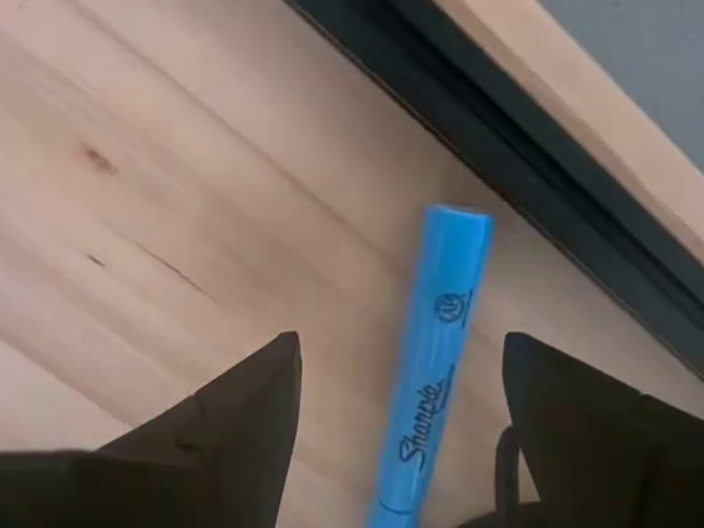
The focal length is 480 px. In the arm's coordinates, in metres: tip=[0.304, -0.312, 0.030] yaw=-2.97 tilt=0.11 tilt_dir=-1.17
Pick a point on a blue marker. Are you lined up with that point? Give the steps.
Blue marker: at (458, 230)
Spot straight below the gripper: (397, 300)
Offset right in the image ≈ 0.013 m
Offset up in the image ≈ 0.025 m
Image right, in the arm's axes = (cos(yaw), sin(yaw)) = (cos(-2.97), sin(-2.97)) = (-0.985, -0.171)
Image up, in the arm's axes = (-sin(yaw), cos(yaw)) = (0.171, -0.985)
Move = offset right × image right + offset up × image up = 0.013 × (-0.985, -0.171) + 0.025 × (0.171, -0.985) = (-0.009, -0.027) m
New position = tip + move = (0.304, -0.312) + (-0.009, -0.027) = (0.295, -0.339) m
Length of the move = √((-0.009)² + (-0.027)²) = 0.028 m
Lined up (within 0.02 m)? 0.028 ≥ 0.02, so no
